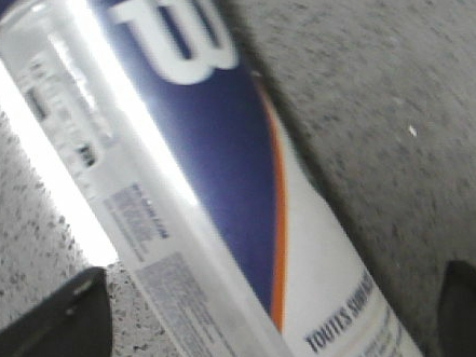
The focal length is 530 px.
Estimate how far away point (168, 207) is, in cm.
15.3
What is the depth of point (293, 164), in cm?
17.1
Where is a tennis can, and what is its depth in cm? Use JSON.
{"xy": [103, 25], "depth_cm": 15.0}
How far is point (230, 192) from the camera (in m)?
0.16
